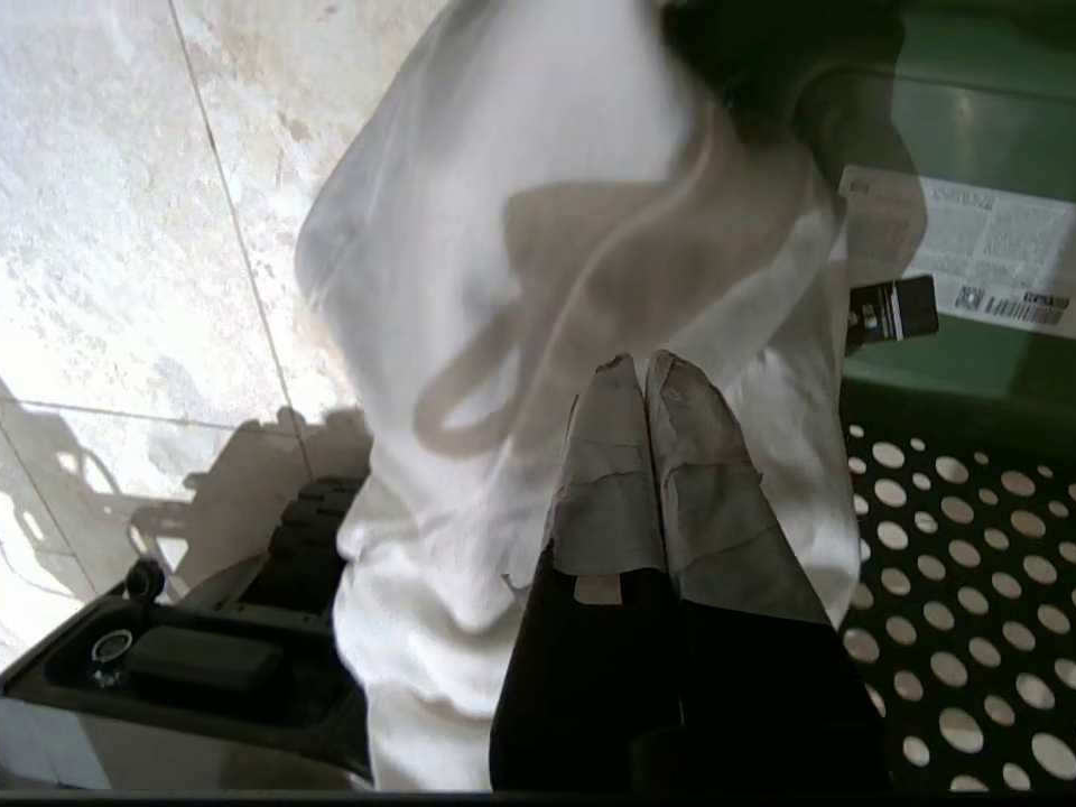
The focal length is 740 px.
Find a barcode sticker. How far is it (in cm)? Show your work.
Position in the image: (1028, 258)
Endpoints: (1016, 329), (1039, 197)
Size in pixels = sqrt((1039 - 1016)^2 + (329 - 197)^2) = 134 px
Real size ≈ 7.5 cm
Depth = focal length * real size / size in pixels = 740 * 7.5 / 134 = 41.4 cm
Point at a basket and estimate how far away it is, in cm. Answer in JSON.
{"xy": [1039, 370], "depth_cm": 43.2}
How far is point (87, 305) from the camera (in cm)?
58.2
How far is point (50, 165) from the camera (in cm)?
50.5
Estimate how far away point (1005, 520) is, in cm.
42.4
